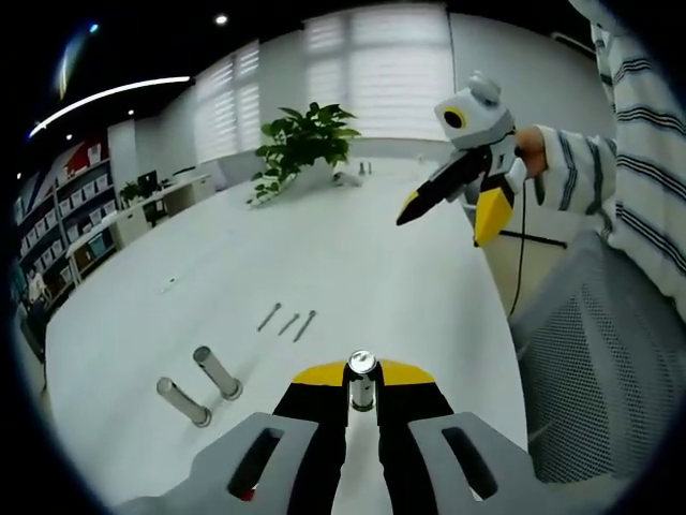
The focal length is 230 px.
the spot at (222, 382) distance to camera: 6 in
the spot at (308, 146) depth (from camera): 29 in
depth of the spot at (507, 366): 8 in
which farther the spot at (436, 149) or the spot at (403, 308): The spot at (436, 149)
